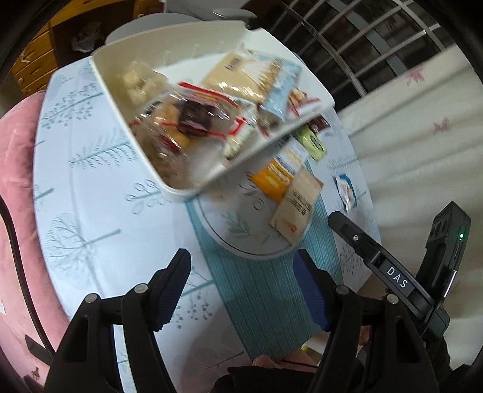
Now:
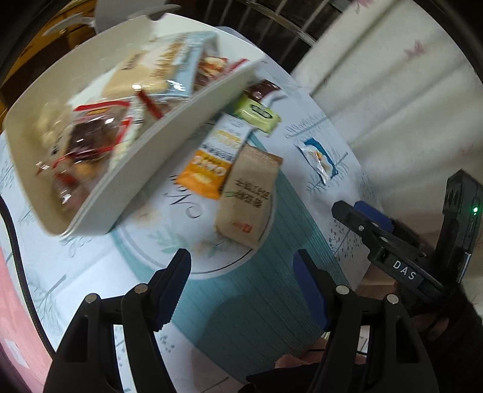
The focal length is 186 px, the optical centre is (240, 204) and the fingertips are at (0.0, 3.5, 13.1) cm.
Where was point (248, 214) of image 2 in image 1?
[296, 218]
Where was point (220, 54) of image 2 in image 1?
[301, 88]
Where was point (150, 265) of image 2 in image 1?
[216, 239]
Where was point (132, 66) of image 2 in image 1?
[234, 68]
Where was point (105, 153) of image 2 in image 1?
[213, 137]
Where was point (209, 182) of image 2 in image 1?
[277, 186]
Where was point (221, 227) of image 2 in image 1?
[278, 222]
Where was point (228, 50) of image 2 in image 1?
[306, 84]
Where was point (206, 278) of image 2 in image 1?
[255, 259]
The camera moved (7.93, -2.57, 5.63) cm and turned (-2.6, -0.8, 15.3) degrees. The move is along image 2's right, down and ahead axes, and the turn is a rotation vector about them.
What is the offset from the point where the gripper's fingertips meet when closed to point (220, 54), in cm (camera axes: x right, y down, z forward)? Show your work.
Match in image 1: (301, 88)
Lens distortion: too large to triangulate
Depth ≈ 19.1 cm
Right of the camera ≈ -2.7 cm
Down from the camera ≈ -20.3 cm
Offset = (right, down, depth) - fingertips = (-2.7, -20.3, 19.1) - (0.0, 3.5, 13.1) = (-2.7, -23.8, 6.0) cm
Between the fingers? no
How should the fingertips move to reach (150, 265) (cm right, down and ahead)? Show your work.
Match in image 1: (216, 239)
Lens distortion: too large to triangulate
Depth ≈ 17.3 cm
Right of the camera ≈ -9.6 cm
Down from the camera ≈ 6.5 cm
Offset = (right, down, depth) - fingertips = (-9.6, 6.5, 17.3) - (0.0, 3.5, 13.1) = (-9.6, 3.0, 4.2) cm
Between the fingers? no
